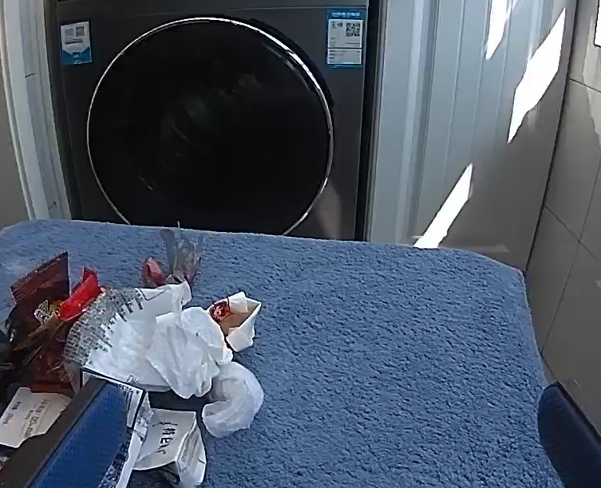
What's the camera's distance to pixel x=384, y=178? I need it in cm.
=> 99.3 cm
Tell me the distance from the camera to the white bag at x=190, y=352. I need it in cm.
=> 28.0 cm
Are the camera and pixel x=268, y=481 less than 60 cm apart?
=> yes
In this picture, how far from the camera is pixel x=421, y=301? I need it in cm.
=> 42.7 cm
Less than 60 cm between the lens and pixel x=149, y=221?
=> no
